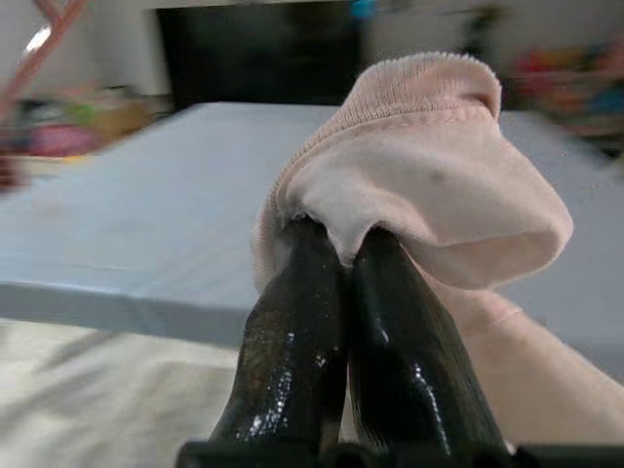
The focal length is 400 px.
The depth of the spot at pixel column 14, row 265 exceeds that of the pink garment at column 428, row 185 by two hundred sixty-three millimetres.
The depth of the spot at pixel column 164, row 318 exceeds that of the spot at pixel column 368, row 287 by two hundred twenty-four millimetres.
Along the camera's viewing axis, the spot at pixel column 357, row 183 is eighty-one millimetres out.
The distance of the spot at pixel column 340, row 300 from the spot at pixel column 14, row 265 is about three hundred eighty-five millimetres.
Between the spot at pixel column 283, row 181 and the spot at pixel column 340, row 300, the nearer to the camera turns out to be the spot at pixel column 340, row 300.
